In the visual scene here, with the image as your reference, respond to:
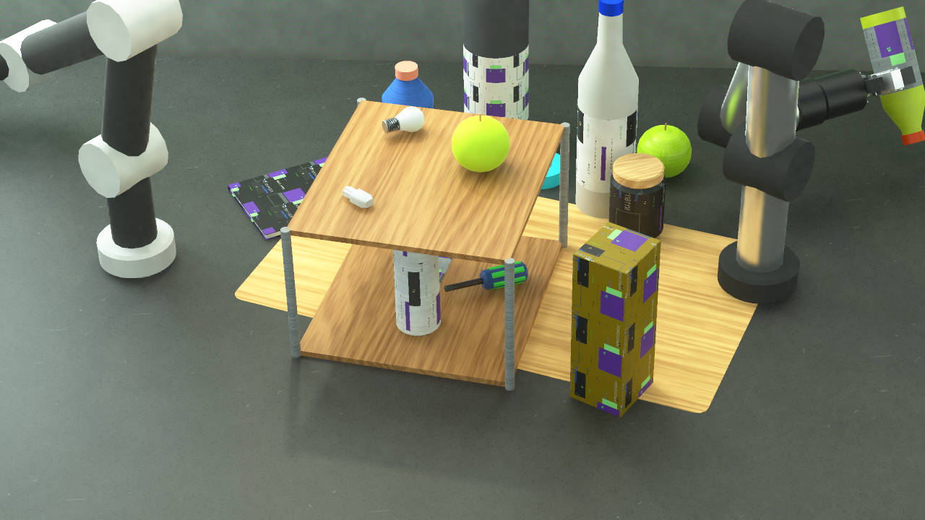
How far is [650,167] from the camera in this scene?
2.344 meters

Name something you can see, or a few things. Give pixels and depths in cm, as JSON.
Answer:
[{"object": "bottle", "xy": [900, 55], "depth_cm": 243.0}, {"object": "can", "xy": [417, 292], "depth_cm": 217.7}]

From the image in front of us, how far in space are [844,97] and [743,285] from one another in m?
0.320

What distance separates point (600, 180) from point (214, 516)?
708 mm

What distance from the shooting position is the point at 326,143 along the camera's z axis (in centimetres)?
258.8

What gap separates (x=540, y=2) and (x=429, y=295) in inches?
27.54

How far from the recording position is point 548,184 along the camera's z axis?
8.147 feet

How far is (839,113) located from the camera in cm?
241.6

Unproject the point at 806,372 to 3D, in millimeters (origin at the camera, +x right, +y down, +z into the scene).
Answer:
(399, 131, 2166)

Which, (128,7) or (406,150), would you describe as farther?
(406,150)

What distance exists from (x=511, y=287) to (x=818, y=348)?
1.311ft

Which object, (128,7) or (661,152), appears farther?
(661,152)

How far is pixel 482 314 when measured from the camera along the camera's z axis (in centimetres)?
225.3

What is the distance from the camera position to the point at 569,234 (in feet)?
7.871

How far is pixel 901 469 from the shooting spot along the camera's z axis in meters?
2.028

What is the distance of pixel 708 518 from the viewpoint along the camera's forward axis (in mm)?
1971

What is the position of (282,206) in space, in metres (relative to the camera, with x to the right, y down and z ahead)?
(-0.235, -0.070, 2.445)

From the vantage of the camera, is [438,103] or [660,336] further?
[438,103]
